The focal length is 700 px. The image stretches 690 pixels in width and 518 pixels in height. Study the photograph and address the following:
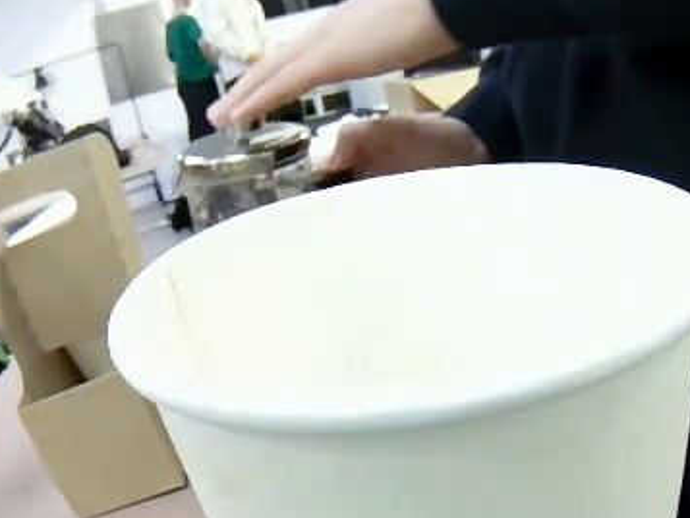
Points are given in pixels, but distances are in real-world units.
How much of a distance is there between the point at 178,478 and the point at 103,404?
0.246 feet

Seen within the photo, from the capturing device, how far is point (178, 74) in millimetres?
4342

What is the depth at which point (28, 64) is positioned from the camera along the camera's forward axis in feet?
18.17

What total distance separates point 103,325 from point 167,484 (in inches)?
4.99

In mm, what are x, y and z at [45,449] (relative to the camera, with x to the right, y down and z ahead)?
(-194, 114, 411)

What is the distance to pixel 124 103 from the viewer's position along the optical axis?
5888 millimetres

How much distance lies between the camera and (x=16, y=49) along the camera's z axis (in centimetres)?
547.5

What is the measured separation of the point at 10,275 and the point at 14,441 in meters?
0.19

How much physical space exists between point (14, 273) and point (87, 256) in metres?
0.06

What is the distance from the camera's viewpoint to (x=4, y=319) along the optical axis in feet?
1.46

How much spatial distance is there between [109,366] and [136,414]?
0.376 ft

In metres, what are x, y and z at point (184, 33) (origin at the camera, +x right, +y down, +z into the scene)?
(-1.037, -1.441, 4.293)

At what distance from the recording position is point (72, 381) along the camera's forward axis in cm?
52.1

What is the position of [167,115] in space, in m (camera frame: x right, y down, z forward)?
(-1.494, -1.218, 5.731)

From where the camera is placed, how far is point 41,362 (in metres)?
0.48

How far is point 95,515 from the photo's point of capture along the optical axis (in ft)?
1.43

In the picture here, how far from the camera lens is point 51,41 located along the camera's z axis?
5.58 metres
